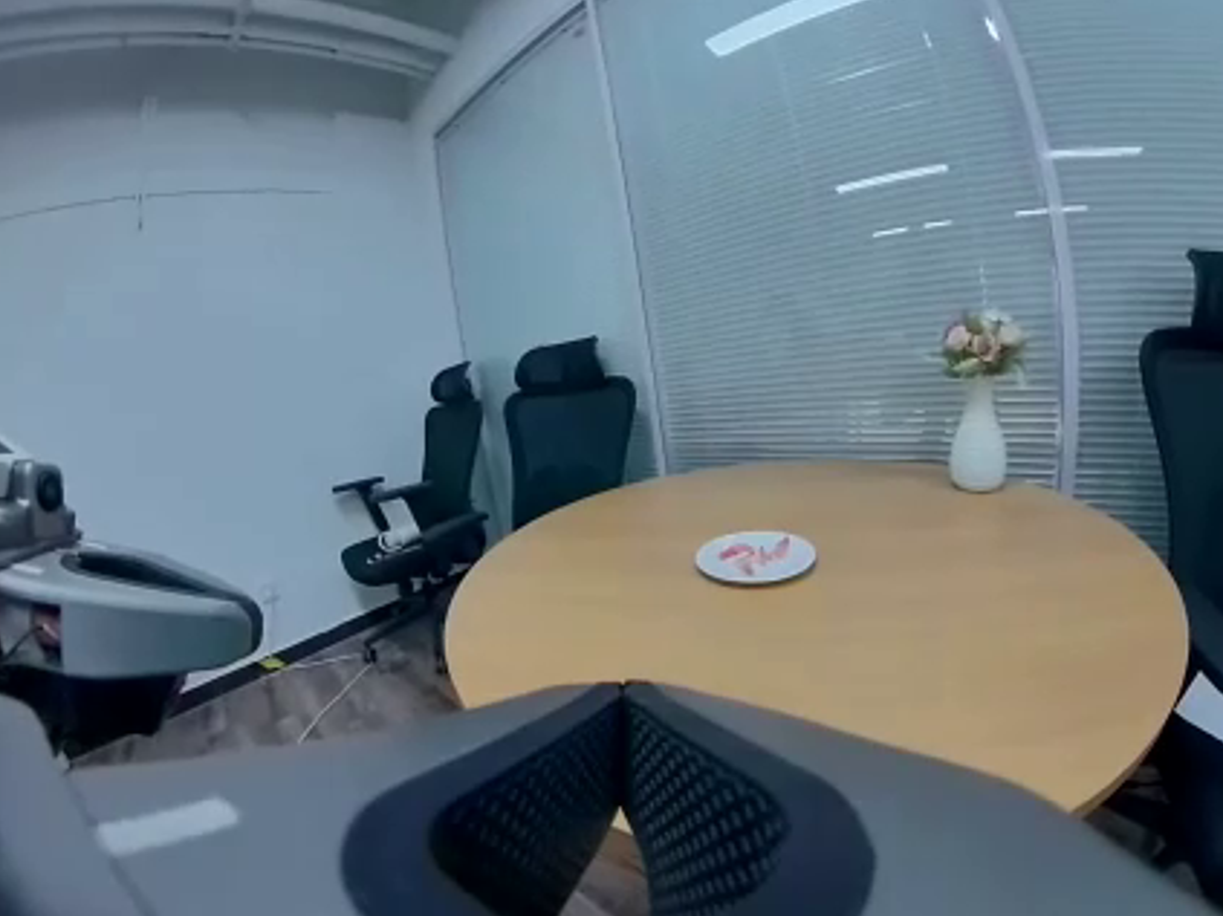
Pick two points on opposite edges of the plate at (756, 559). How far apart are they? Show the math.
True size ~ 15.0 cm
Edge pixels: (695, 559), (813, 559)
Size in the image = 813 - 695 = 118 px
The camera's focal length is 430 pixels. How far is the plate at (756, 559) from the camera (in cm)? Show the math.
Depth = focal length * true size / size in the image = 430 * 15.0 / 118 = 54.7 cm
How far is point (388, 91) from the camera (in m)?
1.760
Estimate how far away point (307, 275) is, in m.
1.636
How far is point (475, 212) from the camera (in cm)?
171.8
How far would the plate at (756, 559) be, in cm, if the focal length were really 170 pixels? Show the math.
Depth = focal length * true size / size in the image = 170 * 15.0 / 118 = 21.6 cm
